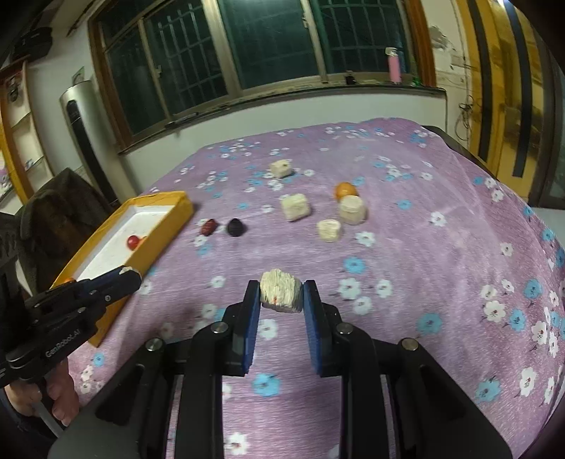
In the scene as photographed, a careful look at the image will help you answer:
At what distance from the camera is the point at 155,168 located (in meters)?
1.661

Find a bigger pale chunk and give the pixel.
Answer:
[281, 290]

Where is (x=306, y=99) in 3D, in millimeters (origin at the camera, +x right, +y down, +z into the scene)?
(158, -786, 1101)

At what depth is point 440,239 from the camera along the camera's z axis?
199 mm

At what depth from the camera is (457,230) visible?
0.637 feet

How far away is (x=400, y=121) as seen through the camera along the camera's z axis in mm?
513

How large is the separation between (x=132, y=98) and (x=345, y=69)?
1830 millimetres

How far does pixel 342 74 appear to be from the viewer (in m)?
1.007

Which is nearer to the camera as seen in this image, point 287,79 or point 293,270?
point 293,270

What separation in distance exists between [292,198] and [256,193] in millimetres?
110

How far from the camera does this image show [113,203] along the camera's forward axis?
147.4 centimetres

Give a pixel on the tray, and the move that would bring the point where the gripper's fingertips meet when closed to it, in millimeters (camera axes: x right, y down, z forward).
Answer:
[166, 226], offset (-179, -46, 180)

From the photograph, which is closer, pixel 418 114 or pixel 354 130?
pixel 354 130

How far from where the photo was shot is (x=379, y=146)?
1.349 ft

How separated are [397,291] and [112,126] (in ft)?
7.698

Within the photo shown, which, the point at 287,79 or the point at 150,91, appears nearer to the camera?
the point at 287,79

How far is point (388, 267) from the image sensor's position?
198mm

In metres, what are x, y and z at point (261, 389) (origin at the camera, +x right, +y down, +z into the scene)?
(-0.014, 0.120, 0.134)

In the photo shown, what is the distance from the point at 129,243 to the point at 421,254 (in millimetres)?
422
